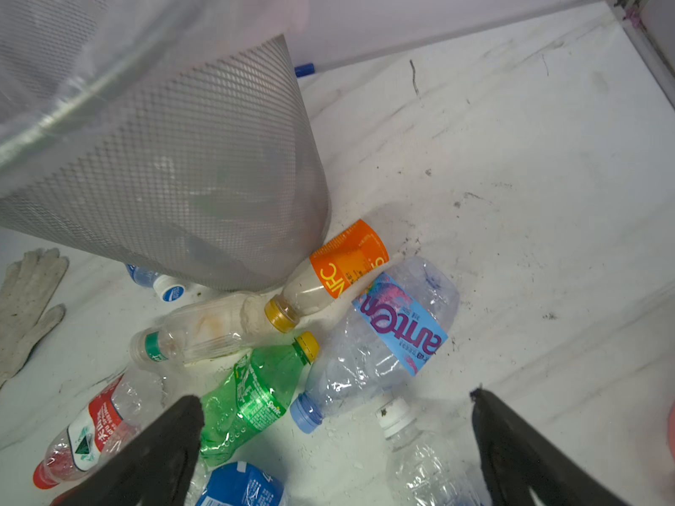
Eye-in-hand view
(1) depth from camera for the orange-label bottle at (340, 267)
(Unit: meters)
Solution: Depth: 0.295 meters.
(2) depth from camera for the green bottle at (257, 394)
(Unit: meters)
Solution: Depth: 0.274 meters.
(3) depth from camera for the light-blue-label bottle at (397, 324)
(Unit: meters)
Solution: Depth: 0.267 meters.
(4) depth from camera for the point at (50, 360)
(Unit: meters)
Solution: Depth: 0.401 meters.
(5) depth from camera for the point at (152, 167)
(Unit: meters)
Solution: Depth: 0.144 meters.
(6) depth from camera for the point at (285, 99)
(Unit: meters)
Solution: Depth: 0.204 meters.
